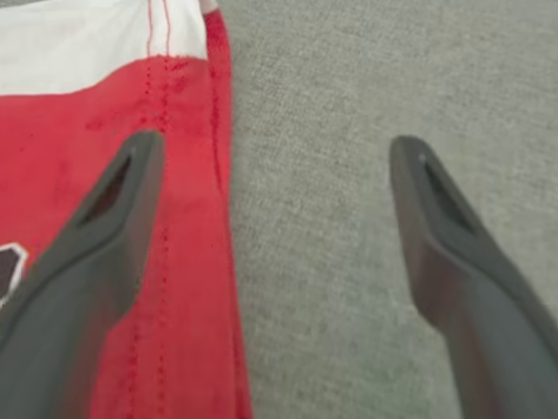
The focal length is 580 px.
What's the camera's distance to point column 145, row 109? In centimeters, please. 13.9 centimeters
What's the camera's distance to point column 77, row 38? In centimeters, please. 15.7 centimeters
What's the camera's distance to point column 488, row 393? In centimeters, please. 7.2 centimeters
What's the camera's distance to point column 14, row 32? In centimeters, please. 15.9 centimeters
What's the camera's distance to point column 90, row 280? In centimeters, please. 7.6 centimeters
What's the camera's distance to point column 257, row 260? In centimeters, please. 13.4 centimeters
